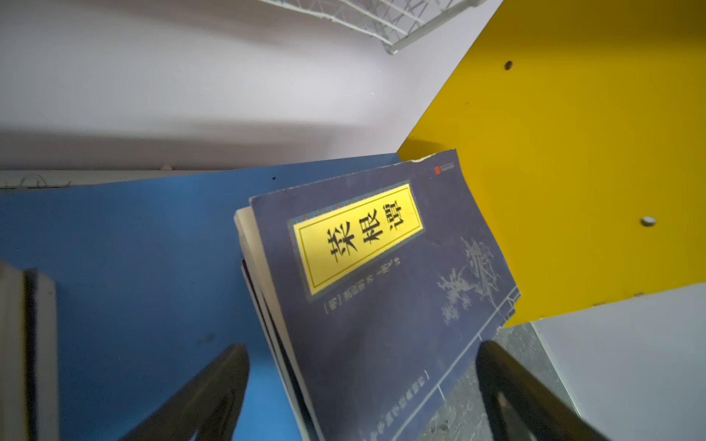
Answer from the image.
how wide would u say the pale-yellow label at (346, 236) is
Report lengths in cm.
About 3.0 cm
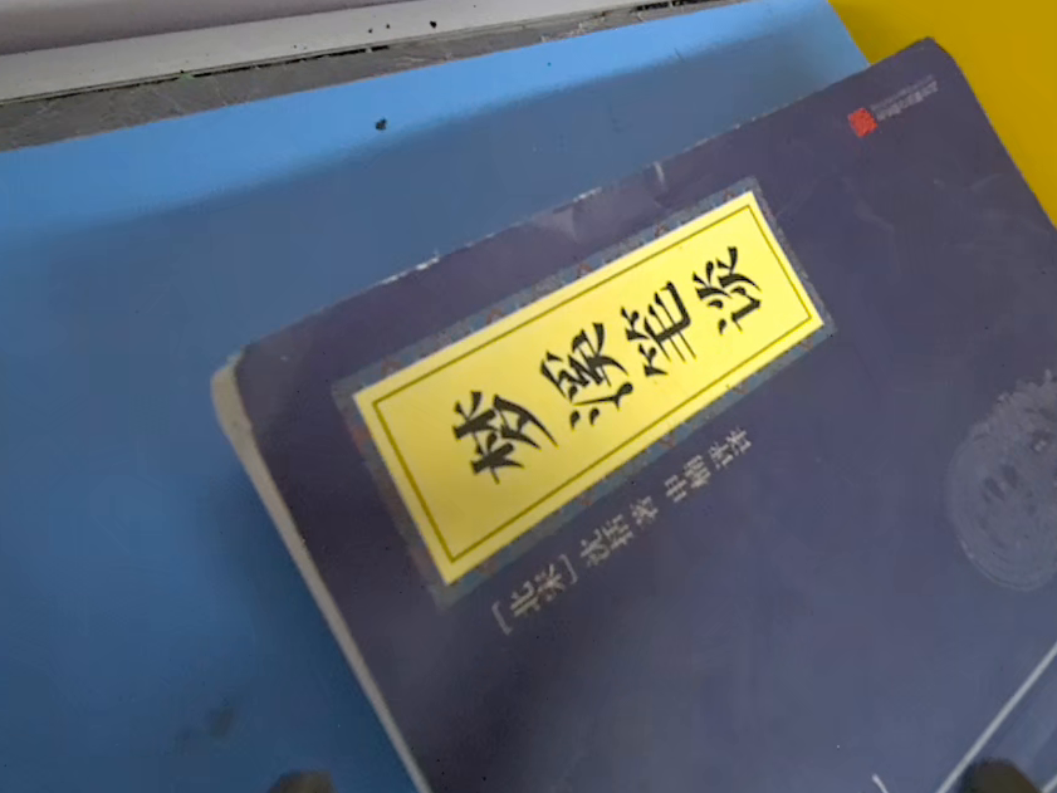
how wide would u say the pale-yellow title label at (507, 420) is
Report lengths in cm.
About 3.0 cm
